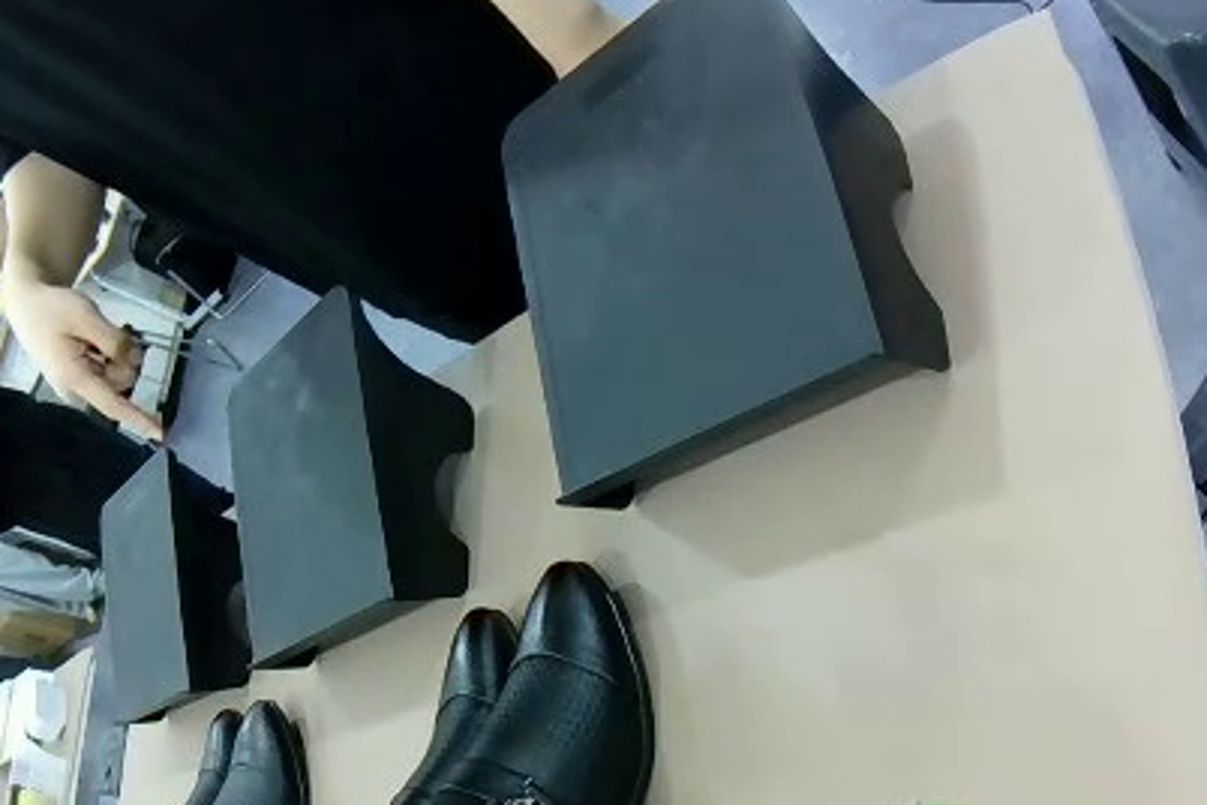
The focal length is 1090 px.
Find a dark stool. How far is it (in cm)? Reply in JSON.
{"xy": [343, 434], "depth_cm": 77.1}
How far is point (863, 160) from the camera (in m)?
0.504
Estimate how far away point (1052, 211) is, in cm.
46.6
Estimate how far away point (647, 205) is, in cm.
55.8
